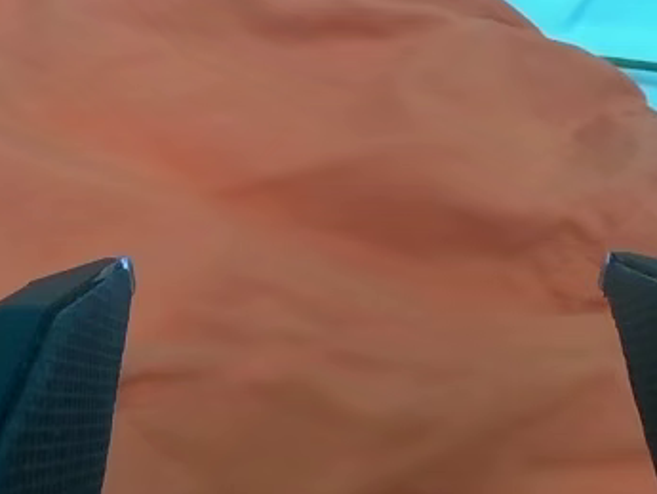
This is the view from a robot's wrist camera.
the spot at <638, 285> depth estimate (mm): 96
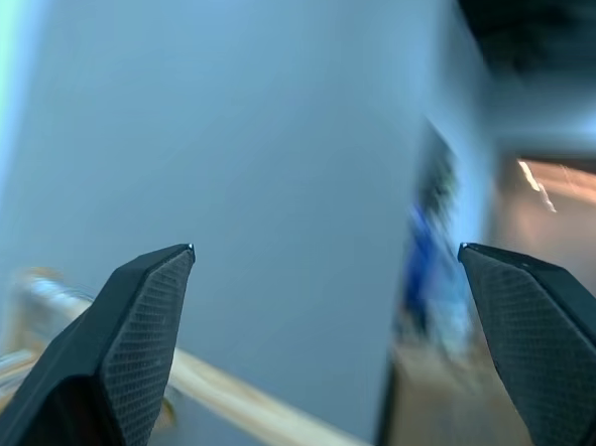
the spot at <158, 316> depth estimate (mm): 80
